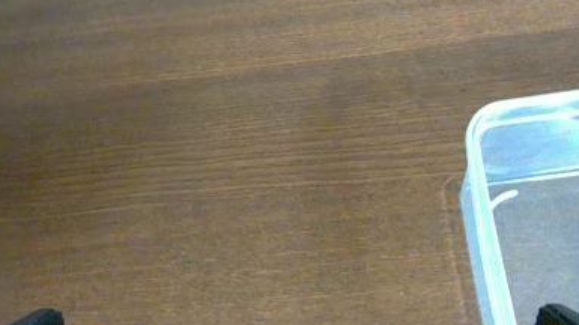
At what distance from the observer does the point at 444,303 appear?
30.2 centimetres

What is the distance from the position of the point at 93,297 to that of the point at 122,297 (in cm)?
2.1

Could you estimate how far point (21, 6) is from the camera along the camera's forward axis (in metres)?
0.46

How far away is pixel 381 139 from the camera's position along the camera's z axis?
1.150 feet

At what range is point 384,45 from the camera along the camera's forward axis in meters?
0.38

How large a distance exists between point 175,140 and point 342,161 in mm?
130

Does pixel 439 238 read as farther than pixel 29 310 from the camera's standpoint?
No

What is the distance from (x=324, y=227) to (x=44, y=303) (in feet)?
0.67

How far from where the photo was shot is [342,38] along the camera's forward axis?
389 millimetres

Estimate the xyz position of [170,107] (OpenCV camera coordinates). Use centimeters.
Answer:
(-9.4, -4.4, 39.2)

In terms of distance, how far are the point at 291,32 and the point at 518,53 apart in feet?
0.58

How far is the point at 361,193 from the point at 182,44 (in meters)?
0.20

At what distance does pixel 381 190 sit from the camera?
1.104ft

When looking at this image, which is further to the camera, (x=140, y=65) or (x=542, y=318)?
(x=140, y=65)

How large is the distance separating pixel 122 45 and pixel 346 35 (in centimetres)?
19.3

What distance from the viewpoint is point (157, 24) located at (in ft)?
1.40

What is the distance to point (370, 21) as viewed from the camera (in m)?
0.39

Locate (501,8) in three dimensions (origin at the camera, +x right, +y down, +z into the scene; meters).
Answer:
(0.165, -0.120, 0.374)

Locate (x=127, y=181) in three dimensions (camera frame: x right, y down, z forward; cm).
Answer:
(-12.3, 1.4, 37.3)

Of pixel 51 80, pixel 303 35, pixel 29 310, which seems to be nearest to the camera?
pixel 29 310

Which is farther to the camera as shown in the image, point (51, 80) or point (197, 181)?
point (51, 80)

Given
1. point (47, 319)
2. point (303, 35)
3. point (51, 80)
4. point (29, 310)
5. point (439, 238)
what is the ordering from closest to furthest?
1. point (47, 319)
2. point (439, 238)
3. point (29, 310)
4. point (303, 35)
5. point (51, 80)

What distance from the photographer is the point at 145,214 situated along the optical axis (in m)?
0.36
